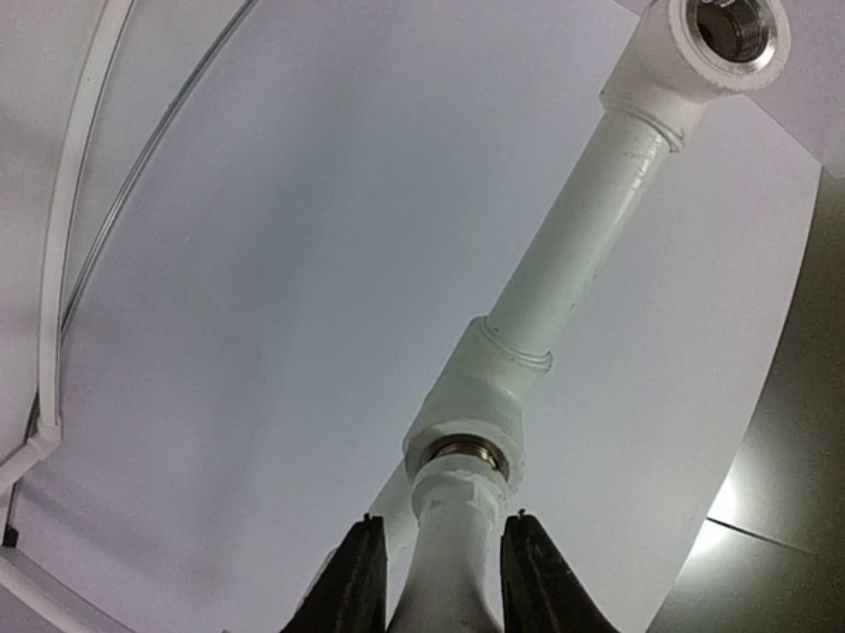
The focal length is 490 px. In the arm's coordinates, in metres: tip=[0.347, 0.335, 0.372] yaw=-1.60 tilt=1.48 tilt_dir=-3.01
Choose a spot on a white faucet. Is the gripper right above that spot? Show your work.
White faucet: at (455, 522)
Where the gripper would land: (452, 538)
Gap right in the image ~ -0.005 m
Gap up in the image ~ -0.011 m, after correcting for the viewing angle (in raw pixels, the point is above the landing spot)
Image right, in the arm's axes = (cos(yaw), sin(yaw)) = (cos(-1.60), sin(-1.60)) = (-0.029, -1.000)
Image up, in the arm's axes = (-sin(yaw), cos(yaw)) = (1.000, -0.029)
Move = gap right * image right + gap up * image up = -0.005 * (-0.029, -1.000) + (-0.011) * (1.000, -0.029) = (-0.011, 0.005) m
Target = tip + move = (0.347, 0.335) + (-0.011, 0.005) = (0.336, 0.340) m
Distance to move = sqrt((-0.011)**2 + 0.005**2) = 0.012 m
Lined up (within 0.02 m)? 0.012 < 0.02, so yes
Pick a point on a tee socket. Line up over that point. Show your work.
Tee socket: at (474, 407)
Where the gripper would land: (452, 538)
Gap right in the image ~ 0.005 m
Gap up in the image ~ -0.055 m, after correcting for the viewing angle (in raw pixels, the point is above the landing spot)
Image right, in the arm's axes = (cos(yaw), sin(yaw)) = (cos(-1.60), sin(-1.60)) = (-0.029, -1.000)
Image up, in the arm's axes = (-sin(yaw), cos(yaw)) = (1.000, -0.029)
Move = gap right * image right + gap up * image up = 0.005 * (-0.029, -1.000) + (-0.055) * (1.000, -0.029) = (-0.055, -0.003) m
Target = tip + move = (0.347, 0.335) + (-0.055, -0.003) = (0.292, 0.332) m
Distance to move = sqrt((-0.055)**2 + (-0.003)**2) = 0.055 m
Already lined up (within 0.02 m)? 0.055 >= 0.02, so no
